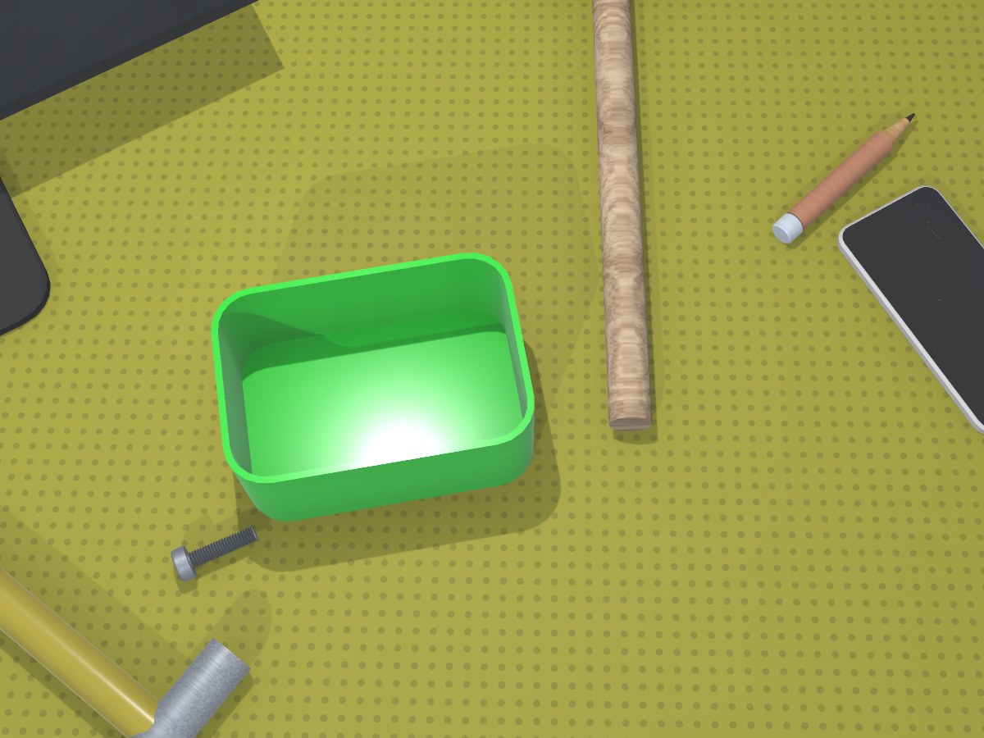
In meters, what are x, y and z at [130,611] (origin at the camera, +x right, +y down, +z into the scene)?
(-0.202, 0.136, 0.759)

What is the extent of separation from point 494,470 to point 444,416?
0.059 meters

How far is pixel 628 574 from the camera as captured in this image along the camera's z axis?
0.761 m

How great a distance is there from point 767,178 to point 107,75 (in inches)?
17.19

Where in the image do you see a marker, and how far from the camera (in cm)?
(838, 182), 83.7 cm

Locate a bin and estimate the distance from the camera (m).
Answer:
(374, 386), 0.805 m

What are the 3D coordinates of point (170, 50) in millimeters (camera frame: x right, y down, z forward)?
(-214, -212, 903)

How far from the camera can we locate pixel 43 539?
2.547ft

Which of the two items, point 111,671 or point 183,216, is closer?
point 111,671

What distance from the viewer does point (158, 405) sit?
806mm

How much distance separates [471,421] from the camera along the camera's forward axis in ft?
2.608

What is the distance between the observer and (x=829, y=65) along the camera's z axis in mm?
888

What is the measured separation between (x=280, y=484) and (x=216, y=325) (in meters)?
0.098

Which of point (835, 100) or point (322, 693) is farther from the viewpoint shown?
point (835, 100)

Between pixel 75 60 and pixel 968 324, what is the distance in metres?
0.545

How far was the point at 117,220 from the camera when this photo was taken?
0.855m

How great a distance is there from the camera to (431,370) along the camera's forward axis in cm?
80.8

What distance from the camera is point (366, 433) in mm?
793

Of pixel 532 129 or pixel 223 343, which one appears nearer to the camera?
pixel 223 343
